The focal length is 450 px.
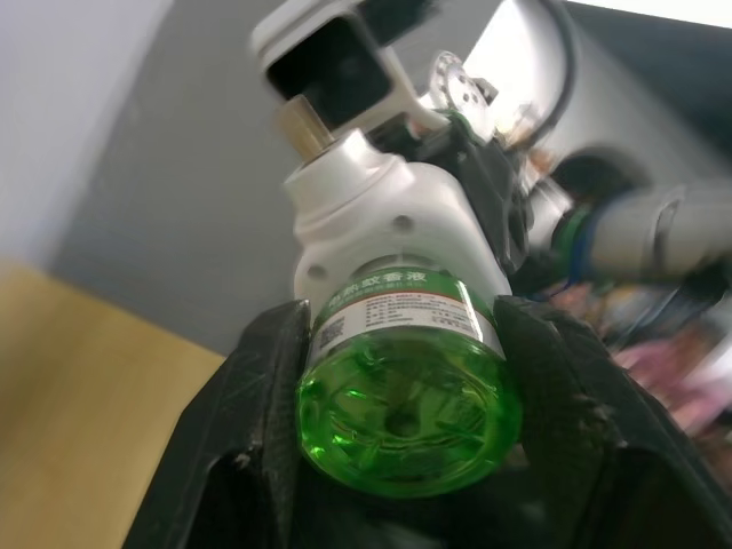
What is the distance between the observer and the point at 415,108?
17.3 cm

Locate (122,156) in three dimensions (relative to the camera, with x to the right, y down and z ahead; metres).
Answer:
(-0.284, -0.139, 0.528)

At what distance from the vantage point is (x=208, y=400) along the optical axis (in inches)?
2.60

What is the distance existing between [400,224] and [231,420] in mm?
64

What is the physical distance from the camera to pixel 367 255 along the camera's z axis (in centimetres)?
11.3

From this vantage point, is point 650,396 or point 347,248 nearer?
point 650,396

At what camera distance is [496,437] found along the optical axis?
85mm

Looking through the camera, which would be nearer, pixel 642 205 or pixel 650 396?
pixel 650 396

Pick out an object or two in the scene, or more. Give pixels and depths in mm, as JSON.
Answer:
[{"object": "heater", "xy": [384, 224], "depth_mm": 110}, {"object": "bottle", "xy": [403, 394], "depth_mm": 85}]

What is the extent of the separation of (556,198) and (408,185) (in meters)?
0.236

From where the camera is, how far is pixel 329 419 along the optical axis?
86 millimetres

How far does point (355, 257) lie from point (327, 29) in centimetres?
8.8

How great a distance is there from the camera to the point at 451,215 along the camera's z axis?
0.353 ft

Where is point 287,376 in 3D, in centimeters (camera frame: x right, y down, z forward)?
(-1.3, 1.8, 7.8)

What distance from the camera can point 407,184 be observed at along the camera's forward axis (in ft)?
0.365

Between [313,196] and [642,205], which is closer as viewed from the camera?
[313,196]

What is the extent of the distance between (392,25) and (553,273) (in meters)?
0.193

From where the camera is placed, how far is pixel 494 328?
93 millimetres
